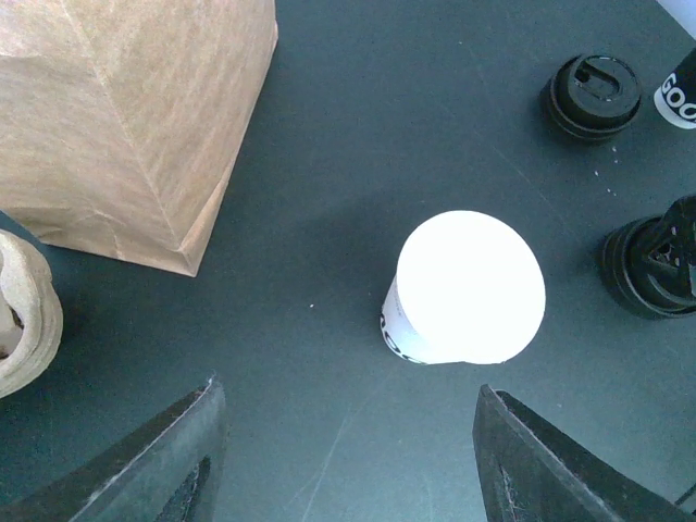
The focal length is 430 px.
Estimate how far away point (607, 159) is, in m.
0.43
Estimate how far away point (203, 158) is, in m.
0.25
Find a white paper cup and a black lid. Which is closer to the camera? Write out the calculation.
White paper cup: at (464, 301), depth ≈ 23.3 cm
Black lid: at (598, 89), depth ≈ 40.3 cm
Comparison: 23.3 < 40.3
Answer: white paper cup
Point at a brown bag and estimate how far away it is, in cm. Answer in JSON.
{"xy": [128, 97], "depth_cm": 15.7}
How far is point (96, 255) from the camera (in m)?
0.33
